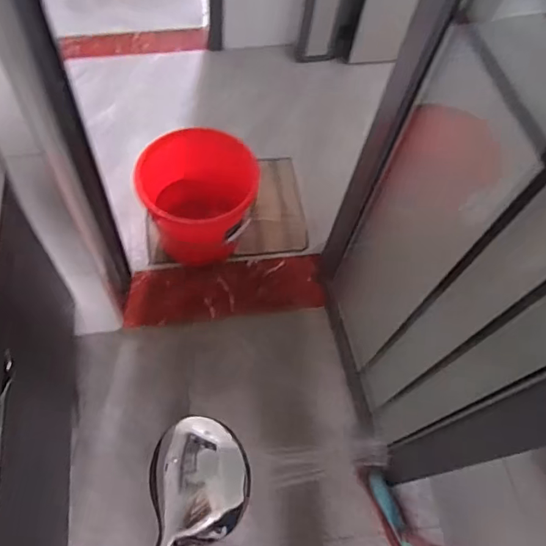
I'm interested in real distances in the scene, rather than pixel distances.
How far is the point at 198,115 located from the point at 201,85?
4.88 inches

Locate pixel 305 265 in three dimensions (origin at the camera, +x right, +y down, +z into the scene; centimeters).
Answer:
(9.5, -2.5, 153.1)

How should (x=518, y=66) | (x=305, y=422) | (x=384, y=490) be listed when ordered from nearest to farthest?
(x=518, y=66) < (x=384, y=490) < (x=305, y=422)

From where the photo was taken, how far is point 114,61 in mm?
1650

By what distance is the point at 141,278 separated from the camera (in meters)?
1.44

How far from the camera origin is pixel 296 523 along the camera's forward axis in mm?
1209

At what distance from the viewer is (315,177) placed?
164.1 cm

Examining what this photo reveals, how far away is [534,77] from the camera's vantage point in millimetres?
692

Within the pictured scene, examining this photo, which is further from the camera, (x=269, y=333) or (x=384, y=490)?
(x=269, y=333)

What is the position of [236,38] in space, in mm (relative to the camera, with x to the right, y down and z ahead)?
(-148, -920, 1869)

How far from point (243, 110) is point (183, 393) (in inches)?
42.31

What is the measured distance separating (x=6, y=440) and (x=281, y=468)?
0.76 metres

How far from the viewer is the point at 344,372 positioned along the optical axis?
140.0 cm

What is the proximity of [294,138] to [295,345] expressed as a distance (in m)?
0.74

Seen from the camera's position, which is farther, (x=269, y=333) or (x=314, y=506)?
(x=269, y=333)

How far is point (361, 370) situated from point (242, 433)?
1.153 feet

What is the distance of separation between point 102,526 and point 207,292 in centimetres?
65.8

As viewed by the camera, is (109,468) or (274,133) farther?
(274,133)

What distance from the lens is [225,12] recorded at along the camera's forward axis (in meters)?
1.79

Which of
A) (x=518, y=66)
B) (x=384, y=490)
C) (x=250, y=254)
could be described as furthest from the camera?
(x=250, y=254)

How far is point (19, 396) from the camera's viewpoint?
0.72 m

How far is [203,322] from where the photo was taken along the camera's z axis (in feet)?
4.65

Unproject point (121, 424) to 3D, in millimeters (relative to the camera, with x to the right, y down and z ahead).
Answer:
(-405, 401, 1273)
